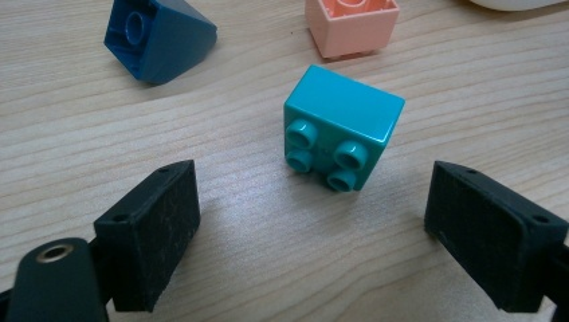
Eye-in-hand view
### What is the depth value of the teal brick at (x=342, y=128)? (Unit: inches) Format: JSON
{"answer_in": 3.3}

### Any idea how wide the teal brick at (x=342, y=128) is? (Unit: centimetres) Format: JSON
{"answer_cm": 3.1}

